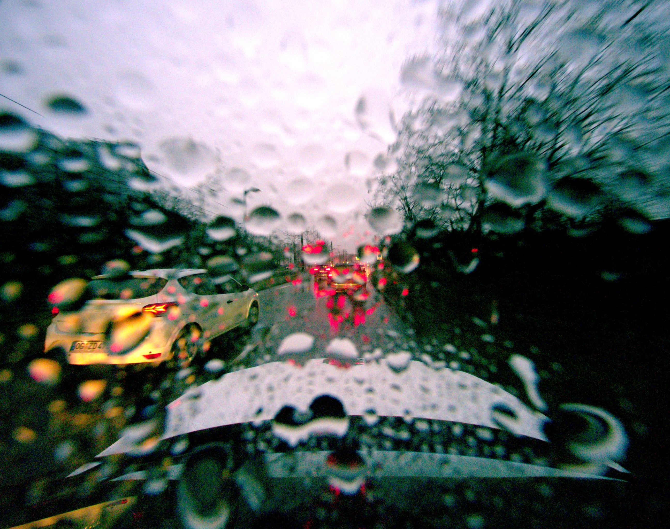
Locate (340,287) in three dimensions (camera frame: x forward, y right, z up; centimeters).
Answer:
(1109, 4, -106)

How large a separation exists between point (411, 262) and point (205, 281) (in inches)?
1023

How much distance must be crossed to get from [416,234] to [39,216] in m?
33.5

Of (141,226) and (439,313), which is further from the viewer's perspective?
(141,226)

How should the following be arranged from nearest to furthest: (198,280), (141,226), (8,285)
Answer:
(198,280) → (8,285) → (141,226)

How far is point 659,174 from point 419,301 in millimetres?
6914

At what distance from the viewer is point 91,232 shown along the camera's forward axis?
82.4 feet

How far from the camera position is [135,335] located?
2.92m

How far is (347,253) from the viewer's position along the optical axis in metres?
11.1

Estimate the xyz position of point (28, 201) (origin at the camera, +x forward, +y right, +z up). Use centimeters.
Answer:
(2215, -2755, 538)

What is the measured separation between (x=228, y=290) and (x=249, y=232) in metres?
39.6

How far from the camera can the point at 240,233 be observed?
40.9 metres

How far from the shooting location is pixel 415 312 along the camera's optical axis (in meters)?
7.01

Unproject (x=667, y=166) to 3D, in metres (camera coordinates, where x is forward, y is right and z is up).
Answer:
(5.18, 6.78, 1.97)

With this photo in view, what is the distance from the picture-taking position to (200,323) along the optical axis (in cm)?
408

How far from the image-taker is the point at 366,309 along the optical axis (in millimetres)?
10867

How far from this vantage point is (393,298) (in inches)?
390

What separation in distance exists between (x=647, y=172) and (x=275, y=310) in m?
10.6

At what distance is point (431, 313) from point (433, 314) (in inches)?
2.5

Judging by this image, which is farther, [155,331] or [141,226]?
[141,226]

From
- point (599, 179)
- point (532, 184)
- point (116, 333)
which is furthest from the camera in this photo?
point (599, 179)

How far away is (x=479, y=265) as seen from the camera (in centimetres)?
1058

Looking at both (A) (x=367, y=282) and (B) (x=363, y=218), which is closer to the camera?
(A) (x=367, y=282)
